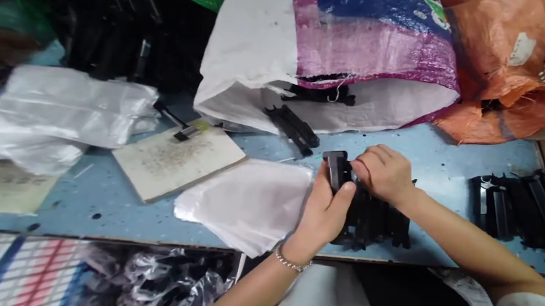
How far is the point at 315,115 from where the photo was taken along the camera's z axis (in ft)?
1.715

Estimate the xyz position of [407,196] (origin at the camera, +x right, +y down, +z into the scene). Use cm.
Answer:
(19.1, 8.2, 28.7)

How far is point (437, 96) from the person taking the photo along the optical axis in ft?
1.326

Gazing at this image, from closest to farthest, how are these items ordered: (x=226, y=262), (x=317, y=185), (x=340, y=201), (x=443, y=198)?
(x=340, y=201)
(x=317, y=185)
(x=443, y=198)
(x=226, y=262)

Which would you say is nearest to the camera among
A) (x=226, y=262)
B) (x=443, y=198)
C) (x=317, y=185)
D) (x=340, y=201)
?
(x=340, y=201)

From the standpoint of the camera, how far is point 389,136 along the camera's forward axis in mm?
473

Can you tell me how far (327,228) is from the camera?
0.905 feet

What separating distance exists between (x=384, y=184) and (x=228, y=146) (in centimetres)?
32.5

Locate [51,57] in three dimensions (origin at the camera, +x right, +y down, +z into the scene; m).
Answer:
(-0.464, -0.276, 0.669)

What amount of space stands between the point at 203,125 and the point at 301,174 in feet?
0.786

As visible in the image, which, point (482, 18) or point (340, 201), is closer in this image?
point (340, 201)

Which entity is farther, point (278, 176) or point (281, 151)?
point (281, 151)

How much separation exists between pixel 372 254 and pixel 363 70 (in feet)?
1.389

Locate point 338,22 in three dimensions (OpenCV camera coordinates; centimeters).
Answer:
(10.0, -25.9, 33.5)

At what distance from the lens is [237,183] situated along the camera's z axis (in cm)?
46.4

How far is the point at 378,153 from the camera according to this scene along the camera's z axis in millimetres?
291

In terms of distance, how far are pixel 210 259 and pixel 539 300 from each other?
0.819 meters

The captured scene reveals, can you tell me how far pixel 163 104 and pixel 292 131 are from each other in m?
0.285

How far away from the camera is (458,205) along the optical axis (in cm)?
38.3

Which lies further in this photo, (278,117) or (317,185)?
(278,117)

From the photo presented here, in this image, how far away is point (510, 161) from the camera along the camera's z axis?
40.4 cm

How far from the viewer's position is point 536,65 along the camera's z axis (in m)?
0.417

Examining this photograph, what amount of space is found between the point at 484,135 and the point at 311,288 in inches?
21.61
